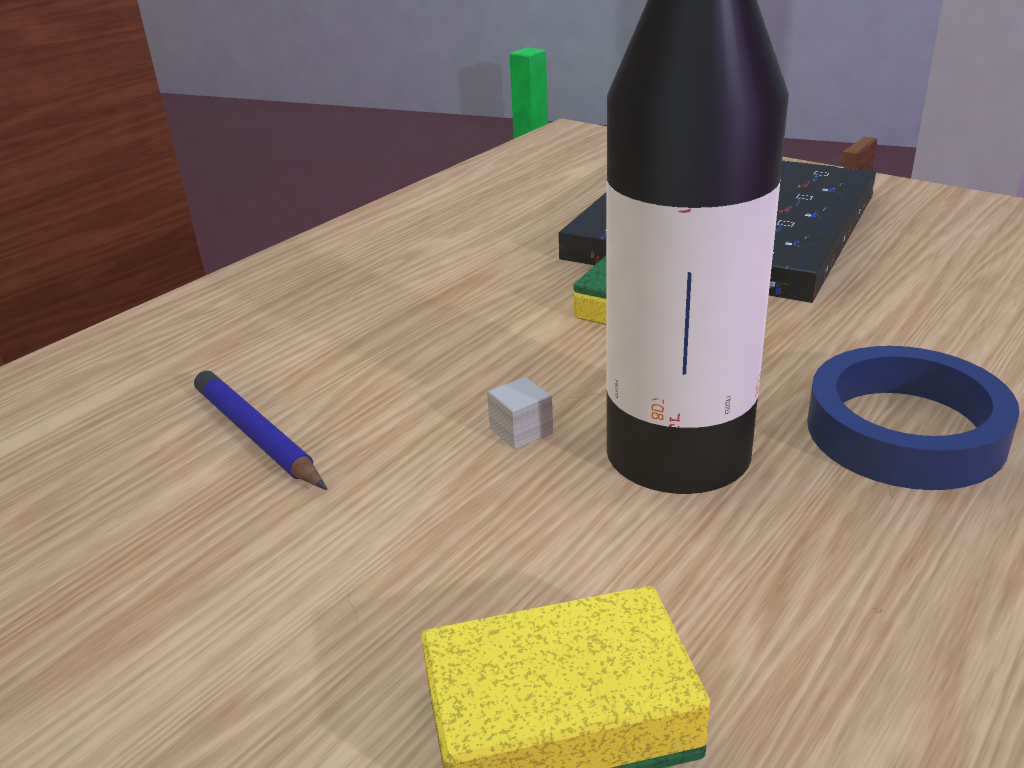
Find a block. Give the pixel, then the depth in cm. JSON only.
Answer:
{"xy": [520, 412], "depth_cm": 49.5}

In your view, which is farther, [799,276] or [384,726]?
[799,276]

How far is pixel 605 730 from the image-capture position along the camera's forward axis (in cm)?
31.8

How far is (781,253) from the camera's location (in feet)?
2.11

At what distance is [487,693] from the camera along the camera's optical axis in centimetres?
33.1

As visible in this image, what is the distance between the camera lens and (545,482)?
480 millimetres

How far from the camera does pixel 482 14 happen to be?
139.44 inches

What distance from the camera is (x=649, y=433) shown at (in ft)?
1.49

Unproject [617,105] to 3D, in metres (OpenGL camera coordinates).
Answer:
(0.044, 0.115, -0.389)

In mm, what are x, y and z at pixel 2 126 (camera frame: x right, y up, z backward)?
(-839, 424, -1548)

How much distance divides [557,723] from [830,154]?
3.16m

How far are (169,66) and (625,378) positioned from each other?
4.36 metres

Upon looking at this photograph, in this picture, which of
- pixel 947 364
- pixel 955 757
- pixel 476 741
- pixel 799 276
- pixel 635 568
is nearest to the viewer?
pixel 476 741

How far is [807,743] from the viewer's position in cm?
34.2

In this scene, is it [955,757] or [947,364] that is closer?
[955,757]

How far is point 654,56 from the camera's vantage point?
37.3 cm

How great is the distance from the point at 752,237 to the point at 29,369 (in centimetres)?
46.6

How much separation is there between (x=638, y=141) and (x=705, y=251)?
54 millimetres
